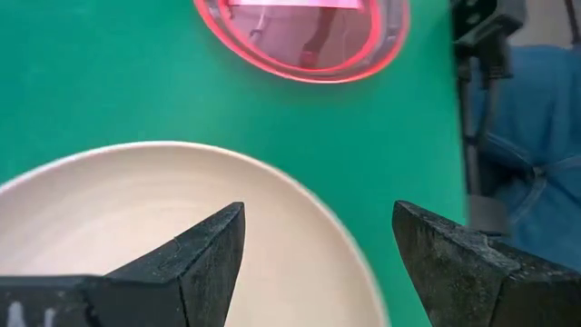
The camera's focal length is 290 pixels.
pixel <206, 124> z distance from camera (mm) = 180
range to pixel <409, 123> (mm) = 220
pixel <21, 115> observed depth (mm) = 155
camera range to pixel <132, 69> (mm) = 178
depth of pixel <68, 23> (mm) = 175
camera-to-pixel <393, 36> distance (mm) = 229
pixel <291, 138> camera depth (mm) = 192
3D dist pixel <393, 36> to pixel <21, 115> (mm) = 247
